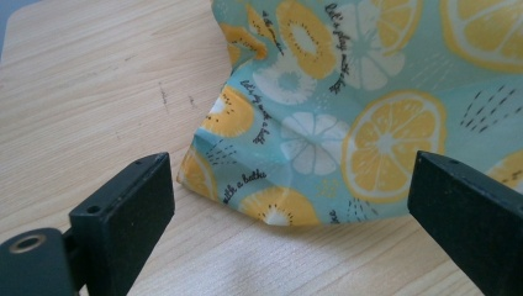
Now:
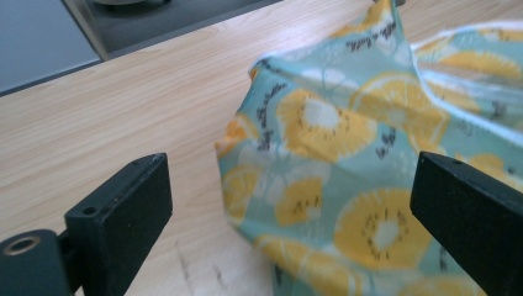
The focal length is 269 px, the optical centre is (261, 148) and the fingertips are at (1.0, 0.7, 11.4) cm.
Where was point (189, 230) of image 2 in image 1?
[170, 74]
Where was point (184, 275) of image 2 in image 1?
[163, 101]
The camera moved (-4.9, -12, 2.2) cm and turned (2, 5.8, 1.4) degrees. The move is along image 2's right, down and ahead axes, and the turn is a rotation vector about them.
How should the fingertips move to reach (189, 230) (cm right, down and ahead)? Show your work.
In image 1: (170, 74)
Lens distortion: small
Corrected for the turn = (170, 74) rotated by (-2, -5.8, -1.4) degrees = (138, 84)
Disparity in y = 84 - 230 = -146 px
Pixels from centre = 84 - 148 = -64 px
Depth = (focal length * move down - pixels from centre * move ahead) / disparity = (269 * (-12) - (-64) * 2.2) / (-146) = (-3228 - (-140.8)) / (-146) = -3087.2 / (-146) = 21.1 cm
Right of the camera = (x - centre x) * depth / focal length = (189 - 261) * 21.1 / 269 = -5.6 cm
Down from the camera = (y - centre y) * depth / focal length = (230 - 148) * 21.1 / 269 = 6.4 cm
From the fingertips = (right, down, depth) - fingertips = (-5.6, 6.4, 21.1) - (1.0, 0.7, 11.4) = (-6.6, 5.7, 9.7) cm
Between the fingers? no
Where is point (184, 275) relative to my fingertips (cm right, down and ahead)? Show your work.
In image 1: (163, 101)
Lens distortion: small
Corrected for the turn = (163, 101) rotated by (-2, -5.8, -1.4) degrees = (130, 112)
Disparity in y = 112 - 275 = -163 px
Pixels from centre = 112 - 148 = -36 px
Depth = (focal length * move down - pixels from centre * move ahead) / disparity = (269 * (-12) - (-36) * 2.2) / (-163) = (-3228 - (-79.2)) / (-163) = -3148.8 / (-163) = 19.3 cm
Right of the camera = (x - centre x) * depth / focal length = (184 - 261) * 19.3 / 269 = -5.5 cm
Down from the camera = (y - centre y) * depth / focal length = (275 - 148) * 19.3 / 269 = 9.1 cm
From the fingertips = (right, down, depth) - fingertips = (-5.5, 9.1, 19.3) - (1.0, 0.7, 11.4) = (-6.5, 8.4, 7.9) cm
Between the fingers? no
